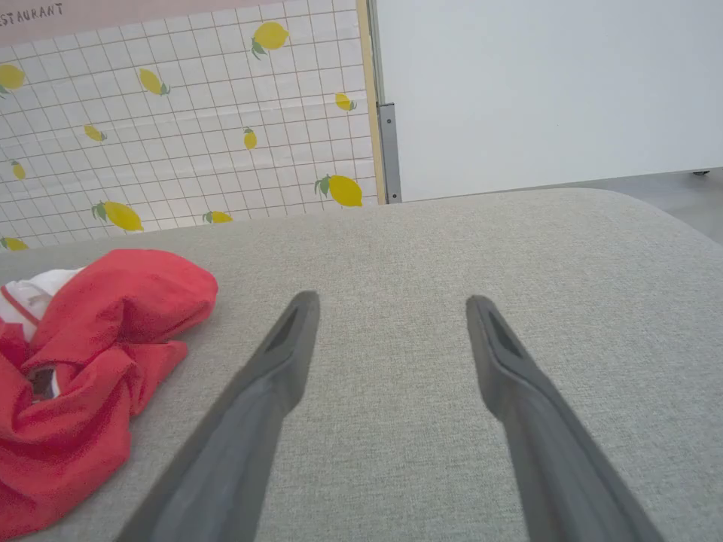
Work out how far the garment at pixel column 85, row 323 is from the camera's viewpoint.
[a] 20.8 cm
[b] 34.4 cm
a
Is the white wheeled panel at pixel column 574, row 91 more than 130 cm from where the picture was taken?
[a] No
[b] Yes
a
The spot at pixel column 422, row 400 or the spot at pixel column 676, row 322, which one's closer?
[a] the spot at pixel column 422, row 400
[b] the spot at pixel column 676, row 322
a
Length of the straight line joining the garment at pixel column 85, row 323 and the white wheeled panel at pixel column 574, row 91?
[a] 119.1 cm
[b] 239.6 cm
a
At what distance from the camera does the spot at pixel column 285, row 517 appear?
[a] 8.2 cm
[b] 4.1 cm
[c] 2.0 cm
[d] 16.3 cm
d
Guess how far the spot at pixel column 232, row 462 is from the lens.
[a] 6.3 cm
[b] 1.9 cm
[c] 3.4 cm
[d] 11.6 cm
a
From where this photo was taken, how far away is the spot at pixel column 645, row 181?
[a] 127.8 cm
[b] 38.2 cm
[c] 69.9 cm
a
